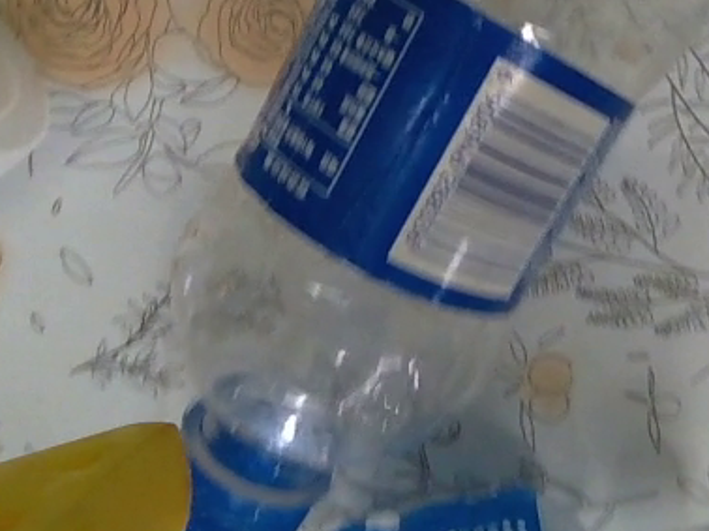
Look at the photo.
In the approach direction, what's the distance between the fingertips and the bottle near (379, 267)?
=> 3 centimeters
